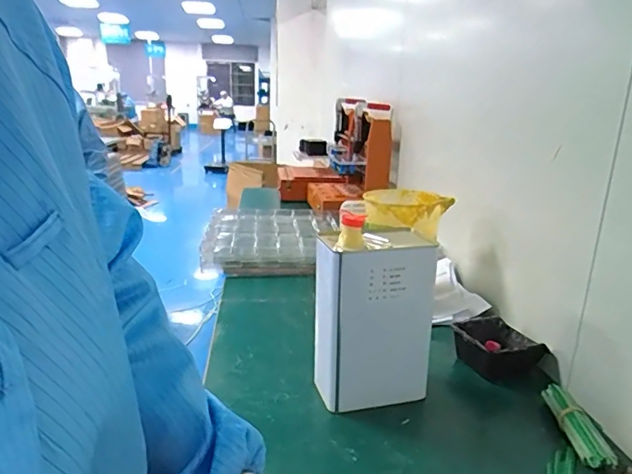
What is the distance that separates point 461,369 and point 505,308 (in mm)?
301

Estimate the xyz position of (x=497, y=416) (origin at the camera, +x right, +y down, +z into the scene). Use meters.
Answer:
(0.281, 0.278, 0.757)

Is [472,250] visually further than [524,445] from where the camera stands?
Yes

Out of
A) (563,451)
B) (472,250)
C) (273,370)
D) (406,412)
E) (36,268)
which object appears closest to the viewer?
(36,268)

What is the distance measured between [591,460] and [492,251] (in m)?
0.57

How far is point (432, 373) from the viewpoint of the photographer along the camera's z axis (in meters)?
0.88

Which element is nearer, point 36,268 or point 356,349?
point 36,268

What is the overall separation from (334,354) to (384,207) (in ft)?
1.26

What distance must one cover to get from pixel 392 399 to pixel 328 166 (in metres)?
1.47

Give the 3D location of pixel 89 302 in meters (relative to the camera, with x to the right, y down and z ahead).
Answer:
(-0.097, 0.028, 0.207)

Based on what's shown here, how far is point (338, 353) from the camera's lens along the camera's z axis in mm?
736

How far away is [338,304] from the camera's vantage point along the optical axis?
0.72 metres

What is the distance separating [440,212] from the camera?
41.05 inches

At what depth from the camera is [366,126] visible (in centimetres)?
183.9

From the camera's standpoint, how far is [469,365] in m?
0.90

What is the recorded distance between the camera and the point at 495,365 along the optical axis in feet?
2.91

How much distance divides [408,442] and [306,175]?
165.0cm

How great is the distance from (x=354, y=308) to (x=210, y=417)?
0.38 m

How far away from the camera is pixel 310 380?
82.8cm

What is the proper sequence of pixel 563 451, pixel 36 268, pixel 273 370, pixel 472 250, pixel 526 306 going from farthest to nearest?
pixel 472 250 → pixel 526 306 → pixel 273 370 → pixel 563 451 → pixel 36 268

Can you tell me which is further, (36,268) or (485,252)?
(485,252)

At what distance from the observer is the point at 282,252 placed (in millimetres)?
1299

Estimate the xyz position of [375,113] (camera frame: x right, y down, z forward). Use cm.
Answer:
(22.9, -47.2, 185.9)
